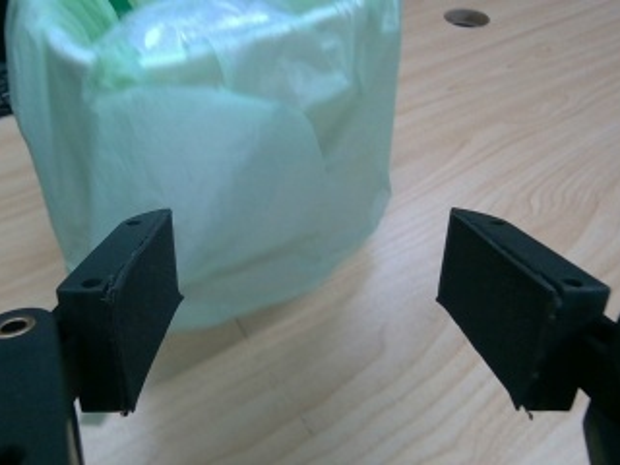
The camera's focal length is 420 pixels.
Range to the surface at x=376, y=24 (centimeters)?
It's about 15.8 centimeters away.
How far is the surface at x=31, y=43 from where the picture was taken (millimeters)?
The surface at x=31, y=43 sits about 131 millimeters away.
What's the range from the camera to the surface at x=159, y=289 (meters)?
Maybe 0.091 meters.
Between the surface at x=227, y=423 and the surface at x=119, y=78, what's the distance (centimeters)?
I'd say 16.4 centimeters.
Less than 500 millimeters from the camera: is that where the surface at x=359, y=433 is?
Yes.
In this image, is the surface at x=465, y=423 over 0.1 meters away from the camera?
Yes.
